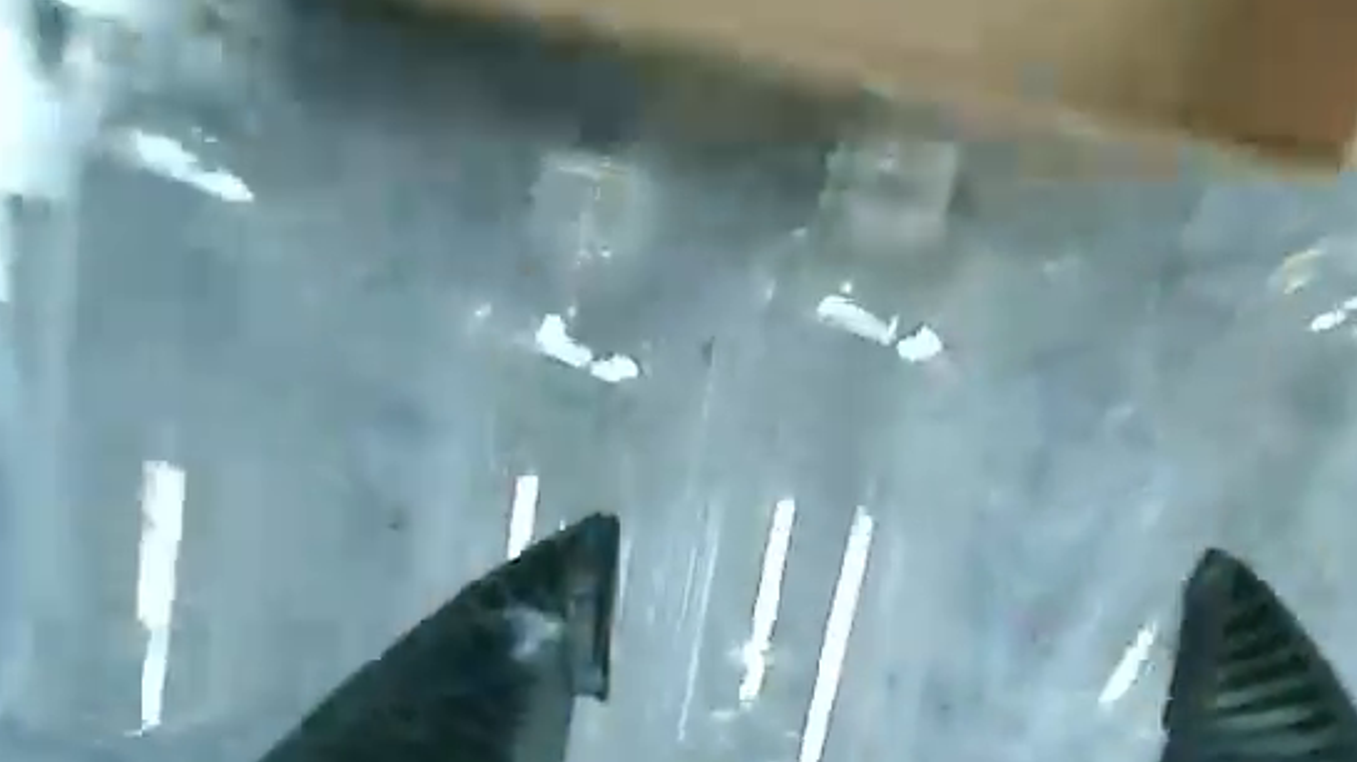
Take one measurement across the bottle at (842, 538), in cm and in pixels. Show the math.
Physical span ≈ 4.2 cm
Opposite edges: (700, 514), (936, 555)
Span in pixels = √((936 - 700)² + (555 - 514)²) = 240 px
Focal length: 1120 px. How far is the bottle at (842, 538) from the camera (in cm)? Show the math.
Distance = focal length · physical span / span in pixels = 1120 · 4.2 / 240 = 19.6 cm
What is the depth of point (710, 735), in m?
0.206
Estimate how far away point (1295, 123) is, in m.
0.166
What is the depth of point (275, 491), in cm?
19.8
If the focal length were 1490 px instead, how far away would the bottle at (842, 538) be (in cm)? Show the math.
Distance = focal length · physical span / span in pixels = 1490 · 4.2 / 240 = 26.1 cm
